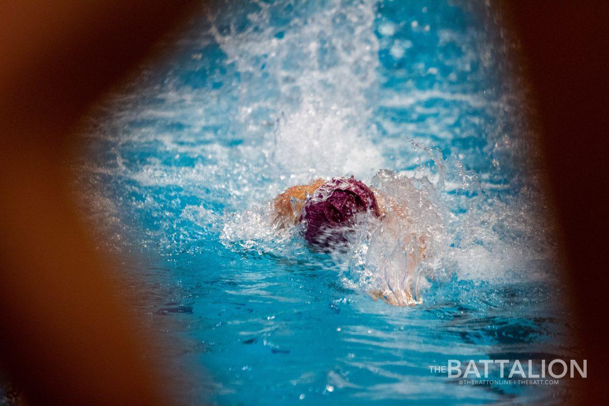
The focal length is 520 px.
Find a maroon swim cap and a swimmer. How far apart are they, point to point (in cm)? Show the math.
Maroon swim cap: pixel (335, 209), depth ≈ 125.1 cm
Swimmer: pixel (341, 217), depth ≈ 124.9 cm
Offset in the image plane ≈ 2.3 cm
Depth offset = 125.1 - 124.9 = 0.2 cm
Distance = √(offset in the image plane² + depth offset²) = √(2.3² + 0.2²) = 2.3 cm
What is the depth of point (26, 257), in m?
0.417
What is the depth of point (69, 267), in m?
0.424
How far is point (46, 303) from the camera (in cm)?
42.6
